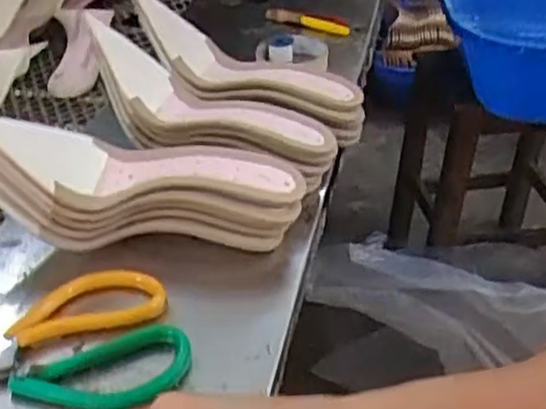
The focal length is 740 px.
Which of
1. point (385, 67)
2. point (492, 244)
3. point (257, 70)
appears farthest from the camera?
point (385, 67)

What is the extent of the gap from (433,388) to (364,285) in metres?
0.742

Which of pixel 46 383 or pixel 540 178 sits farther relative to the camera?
pixel 540 178

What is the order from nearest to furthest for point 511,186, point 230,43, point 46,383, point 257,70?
point 46,383 → point 257,70 → point 230,43 → point 511,186

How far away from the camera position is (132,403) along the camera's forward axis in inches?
16.17

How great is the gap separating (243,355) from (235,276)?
90 mm

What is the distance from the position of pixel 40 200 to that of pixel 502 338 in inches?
28.25

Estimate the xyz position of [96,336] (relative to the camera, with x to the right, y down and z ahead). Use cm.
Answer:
(-11.0, 8.2, 45.2)

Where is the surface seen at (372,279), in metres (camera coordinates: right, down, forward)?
(0.139, 0.105, 1.041)

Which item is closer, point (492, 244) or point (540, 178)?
point (492, 244)

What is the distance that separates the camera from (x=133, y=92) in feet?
1.921

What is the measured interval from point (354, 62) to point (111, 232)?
40.0 cm

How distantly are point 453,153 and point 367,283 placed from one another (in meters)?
0.421

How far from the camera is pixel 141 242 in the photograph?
52.3 cm

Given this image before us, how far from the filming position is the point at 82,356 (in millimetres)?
433

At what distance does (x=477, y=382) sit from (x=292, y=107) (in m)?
0.334

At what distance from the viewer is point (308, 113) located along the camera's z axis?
2.011 ft

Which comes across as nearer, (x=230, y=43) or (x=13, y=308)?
(x=13, y=308)

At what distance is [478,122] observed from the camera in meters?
1.324

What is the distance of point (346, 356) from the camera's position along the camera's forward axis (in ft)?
4.567

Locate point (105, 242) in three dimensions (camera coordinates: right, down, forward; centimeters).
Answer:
(-11.9, 2.7, 51.6)

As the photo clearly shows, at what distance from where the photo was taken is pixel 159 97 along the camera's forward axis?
0.597 m

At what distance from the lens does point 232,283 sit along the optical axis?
532 mm
